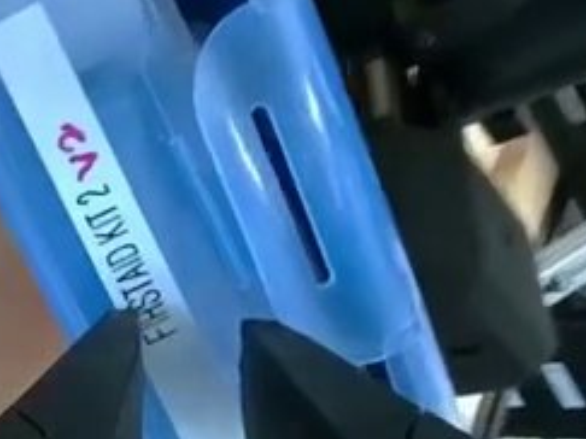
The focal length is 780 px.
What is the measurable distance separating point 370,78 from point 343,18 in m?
0.014

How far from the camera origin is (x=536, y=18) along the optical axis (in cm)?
17.9

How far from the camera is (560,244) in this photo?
1.611 feet

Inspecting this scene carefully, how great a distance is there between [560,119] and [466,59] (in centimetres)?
35.8

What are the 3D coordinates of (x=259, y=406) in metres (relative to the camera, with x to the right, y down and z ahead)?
(-0.004, 0.022, 0.093)

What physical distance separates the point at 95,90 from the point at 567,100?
0.461 metres

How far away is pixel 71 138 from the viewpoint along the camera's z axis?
9.9 centimetres

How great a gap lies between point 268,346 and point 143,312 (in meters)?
0.024

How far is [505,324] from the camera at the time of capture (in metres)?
0.159

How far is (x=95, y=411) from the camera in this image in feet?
0.237

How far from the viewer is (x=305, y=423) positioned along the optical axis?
79 millimetres

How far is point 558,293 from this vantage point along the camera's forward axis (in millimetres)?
480

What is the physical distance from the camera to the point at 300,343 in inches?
3.77

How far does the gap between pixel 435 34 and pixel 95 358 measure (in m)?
0.120

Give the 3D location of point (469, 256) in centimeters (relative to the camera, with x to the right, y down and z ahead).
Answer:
(3.0, 0.7, 15.0)

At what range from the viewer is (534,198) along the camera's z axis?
0.492 meters

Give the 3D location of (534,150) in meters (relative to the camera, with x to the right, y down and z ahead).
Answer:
(0.139, -0.041, 0.507)
